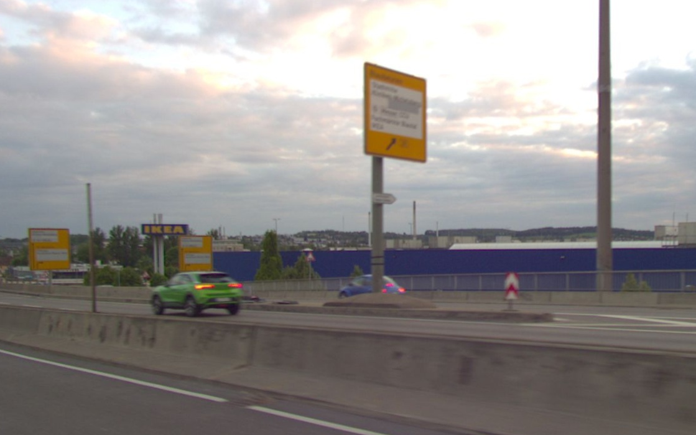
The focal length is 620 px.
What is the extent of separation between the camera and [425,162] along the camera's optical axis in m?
22.8

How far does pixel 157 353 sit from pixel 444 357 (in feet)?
22.7

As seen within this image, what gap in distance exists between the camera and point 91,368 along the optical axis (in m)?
12.2

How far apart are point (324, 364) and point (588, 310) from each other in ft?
62.0

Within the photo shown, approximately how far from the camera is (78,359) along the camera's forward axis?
13.3m

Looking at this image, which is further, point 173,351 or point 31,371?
point 31,371

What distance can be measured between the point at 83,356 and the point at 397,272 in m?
66.2

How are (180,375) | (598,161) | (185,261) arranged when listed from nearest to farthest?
(180,375), (598,161), (185,261)

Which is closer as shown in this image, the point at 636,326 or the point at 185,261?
the point at 636,326

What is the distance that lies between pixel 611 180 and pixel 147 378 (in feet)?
84.3

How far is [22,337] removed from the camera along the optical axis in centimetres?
1779

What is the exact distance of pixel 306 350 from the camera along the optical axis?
338 inches

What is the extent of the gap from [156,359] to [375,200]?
36.3 feet

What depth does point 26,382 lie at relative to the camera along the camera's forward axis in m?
11.0

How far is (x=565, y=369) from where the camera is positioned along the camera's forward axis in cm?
559

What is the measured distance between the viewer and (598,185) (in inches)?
1172

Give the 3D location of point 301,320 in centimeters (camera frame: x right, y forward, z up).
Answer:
(-163, 2295, -365)

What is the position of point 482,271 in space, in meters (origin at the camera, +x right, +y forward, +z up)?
(15.30, 68.58, -5.89)

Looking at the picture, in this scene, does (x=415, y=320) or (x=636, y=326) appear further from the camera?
(x=415, y=320)

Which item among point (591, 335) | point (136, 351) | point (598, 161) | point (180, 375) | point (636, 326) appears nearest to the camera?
point (180, 375)

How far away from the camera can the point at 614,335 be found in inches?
525

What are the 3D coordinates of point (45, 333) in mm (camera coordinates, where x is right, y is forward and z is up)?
(-7514, 16592, -2863)

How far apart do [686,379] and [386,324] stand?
14.7 metres
